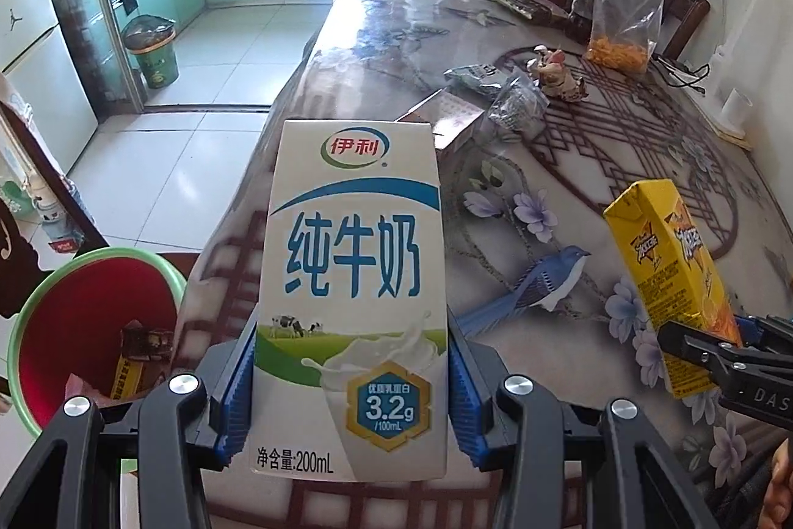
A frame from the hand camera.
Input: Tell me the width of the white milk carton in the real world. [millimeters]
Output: 51 millimeters
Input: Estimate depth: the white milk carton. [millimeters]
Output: 91 millimeters
